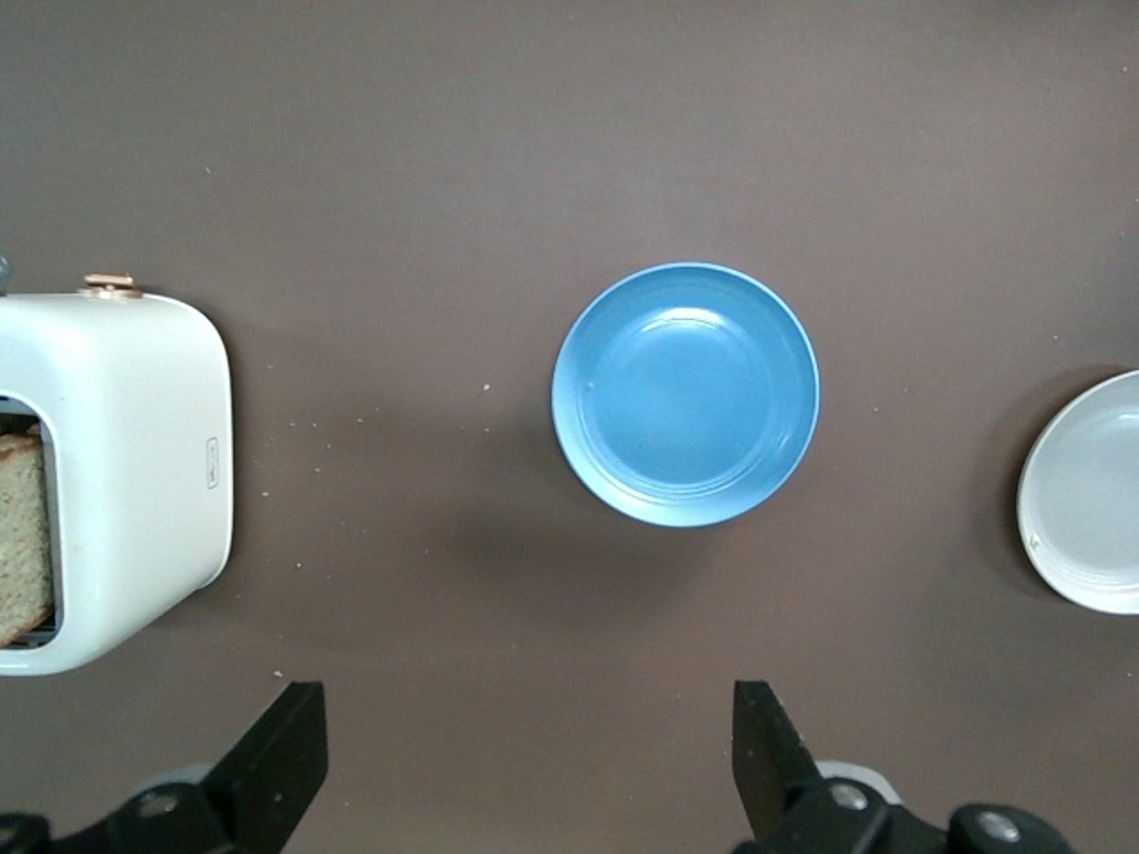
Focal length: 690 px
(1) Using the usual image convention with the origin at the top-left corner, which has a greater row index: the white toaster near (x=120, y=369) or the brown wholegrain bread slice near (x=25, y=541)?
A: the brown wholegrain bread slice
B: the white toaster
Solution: A: the brown wholegrain bread slice
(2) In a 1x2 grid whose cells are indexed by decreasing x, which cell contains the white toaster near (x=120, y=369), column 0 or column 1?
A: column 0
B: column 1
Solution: B: column 1
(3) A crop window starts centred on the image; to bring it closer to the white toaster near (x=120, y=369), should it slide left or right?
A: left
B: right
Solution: A: left
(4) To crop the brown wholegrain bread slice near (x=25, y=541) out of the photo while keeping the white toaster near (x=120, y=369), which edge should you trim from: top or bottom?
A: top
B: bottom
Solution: B: bottom
